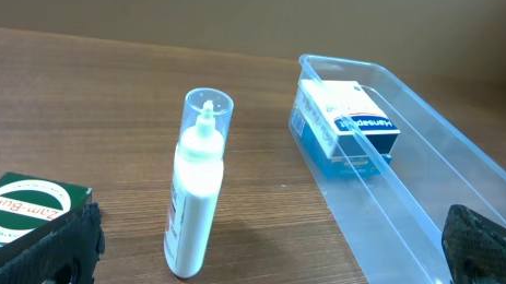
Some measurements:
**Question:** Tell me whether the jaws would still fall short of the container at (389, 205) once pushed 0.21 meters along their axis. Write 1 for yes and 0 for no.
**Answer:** 0

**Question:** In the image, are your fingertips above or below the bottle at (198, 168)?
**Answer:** below

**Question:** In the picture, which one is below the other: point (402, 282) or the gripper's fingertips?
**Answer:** point (402, 282)

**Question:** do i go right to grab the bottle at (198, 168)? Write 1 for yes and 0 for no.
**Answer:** 0

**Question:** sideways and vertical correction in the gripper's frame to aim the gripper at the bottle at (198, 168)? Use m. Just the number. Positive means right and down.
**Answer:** [-0.046, 0.061]

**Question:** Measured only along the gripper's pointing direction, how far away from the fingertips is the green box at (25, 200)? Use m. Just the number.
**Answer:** 0.123

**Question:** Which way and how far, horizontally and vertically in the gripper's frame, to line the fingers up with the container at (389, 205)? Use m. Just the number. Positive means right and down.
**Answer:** [0.088, 0.122]

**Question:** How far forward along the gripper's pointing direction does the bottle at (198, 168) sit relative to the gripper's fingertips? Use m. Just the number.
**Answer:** 0.103

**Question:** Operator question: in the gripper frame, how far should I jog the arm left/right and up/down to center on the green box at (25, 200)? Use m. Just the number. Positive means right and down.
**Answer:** [-0.179, 0.106]

